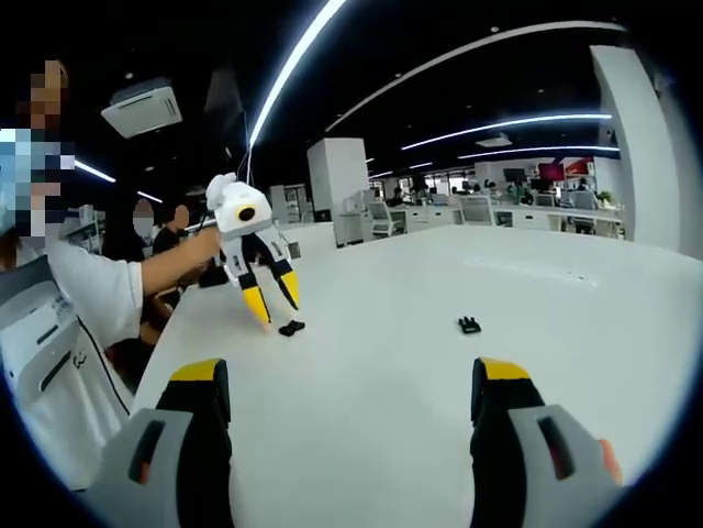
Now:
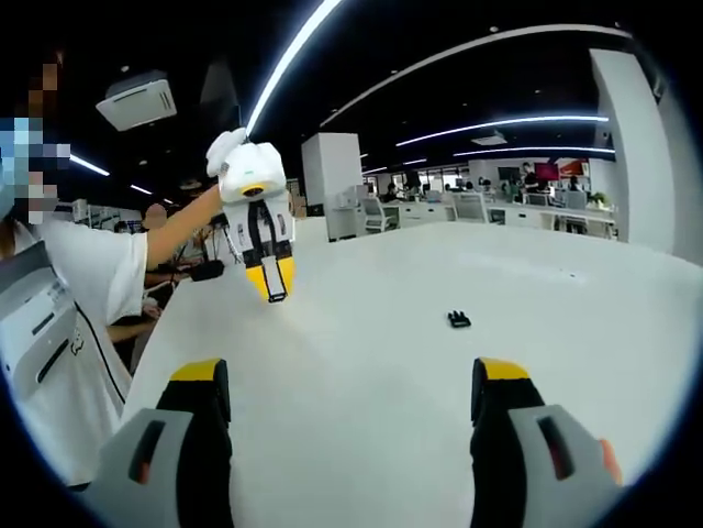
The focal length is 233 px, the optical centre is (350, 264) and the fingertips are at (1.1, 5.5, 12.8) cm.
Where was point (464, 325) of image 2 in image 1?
[474, 331]
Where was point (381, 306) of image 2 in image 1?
[389, 313]
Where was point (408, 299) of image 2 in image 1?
[416, 306]
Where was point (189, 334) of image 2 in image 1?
[193, 342]
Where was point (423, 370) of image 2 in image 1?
[432, 377]
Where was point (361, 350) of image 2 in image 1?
[369, 358]
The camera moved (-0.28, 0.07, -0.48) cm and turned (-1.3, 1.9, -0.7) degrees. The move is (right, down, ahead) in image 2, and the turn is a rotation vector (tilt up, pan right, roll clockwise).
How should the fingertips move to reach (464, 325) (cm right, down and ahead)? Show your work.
Same point in image 1: (474, 331)
Lens distortion: too large to triangulate
Estimated depth ≈ 21.5 cm
Right of the camera ≈ 11.9 cm
Down from the camera ≈ 6.4 cm
From the fingertips = (right, down, depth) - fingertips = (11.9, 6.4, 21.5) - (1.1, 5.5, 12.8) = (10.8, 0.9, 8.7) cm
Between the fingers? no
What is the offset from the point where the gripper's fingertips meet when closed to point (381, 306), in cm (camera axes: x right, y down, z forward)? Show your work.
Same point in image 1: (389, 313)
Lens distortion: small
Without the rotation = (389, 313) rotated by (1.3, -1.9, 0.7) degrees = (380, 308)
Parallax in y = 308 - 306 = 2 px, too small to triangulate
Estimated depth ≈ 29.1 cm
Right of the camera ≈ 4.0 cm
Down from the camera ≈ 5.4 cm
From the fingertips = (right, down, depth) - fingertips = (4.0, 5.4, 29.1) - (1.1, 5.5, 12.8) = (2.9, -0.1, 16.3) cm
Between the fingers? no
